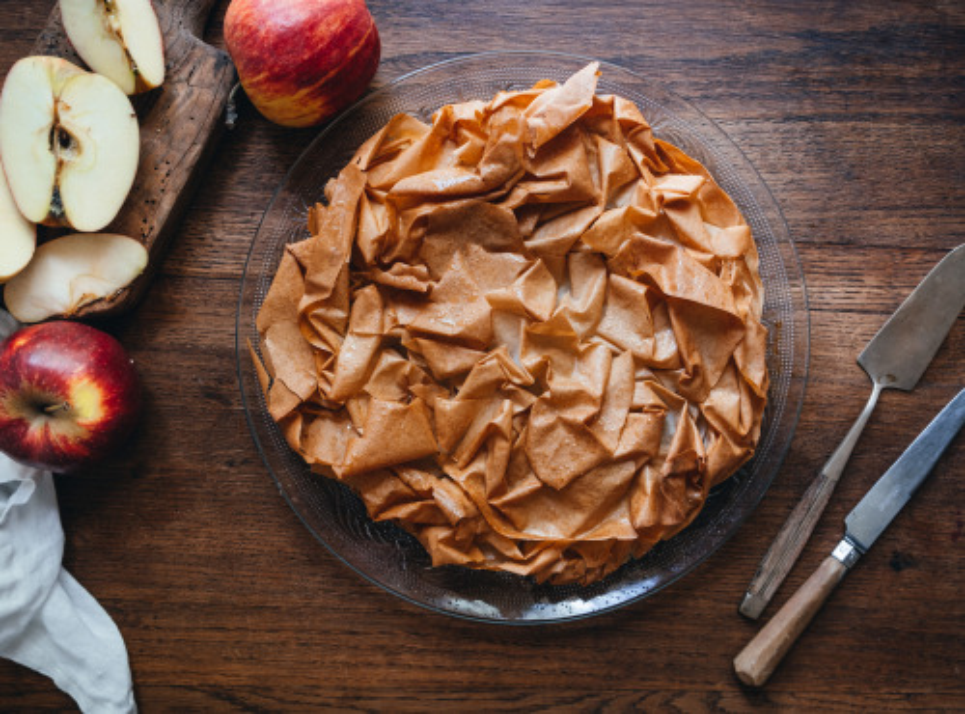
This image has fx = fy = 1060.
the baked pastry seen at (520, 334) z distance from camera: 53 cm
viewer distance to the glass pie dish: 56 cm
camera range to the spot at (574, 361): 52 cm
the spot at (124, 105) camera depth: 56 cm
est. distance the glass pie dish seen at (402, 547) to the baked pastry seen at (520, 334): 13 cm
